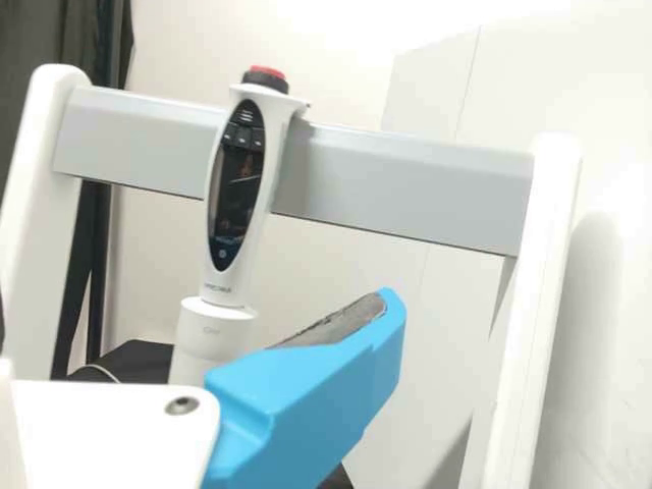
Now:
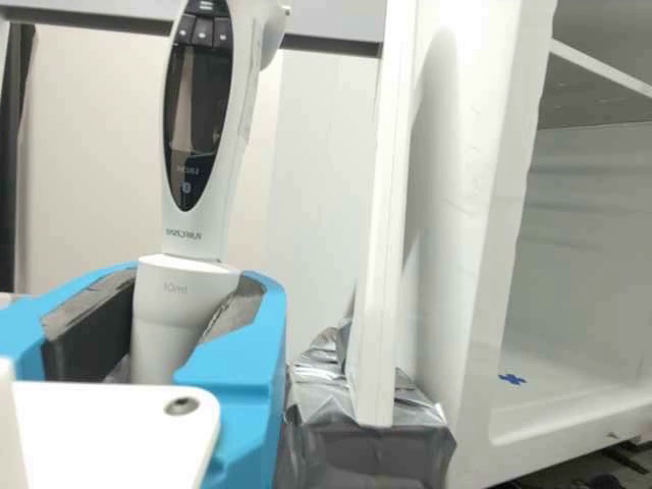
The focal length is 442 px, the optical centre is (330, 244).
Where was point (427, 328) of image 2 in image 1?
out of view
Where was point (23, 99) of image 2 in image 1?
hidden
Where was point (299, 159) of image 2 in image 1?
[386, 260]
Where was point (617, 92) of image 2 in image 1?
out of view
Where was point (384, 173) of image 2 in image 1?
[503, 448]
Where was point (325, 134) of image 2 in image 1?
[420, 253]
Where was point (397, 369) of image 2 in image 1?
out of view
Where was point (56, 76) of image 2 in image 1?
[152, 89]
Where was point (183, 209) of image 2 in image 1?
moved
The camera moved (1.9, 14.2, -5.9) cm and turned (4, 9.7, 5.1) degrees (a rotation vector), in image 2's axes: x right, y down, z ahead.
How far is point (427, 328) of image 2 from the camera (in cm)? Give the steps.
In image 1: out of view, so can't triangulate
Depth ≈ 31.9 cm
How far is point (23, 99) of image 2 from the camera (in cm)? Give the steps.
In image 1: hidden, so can't triangulate
Depth ≈ 102.0 cm
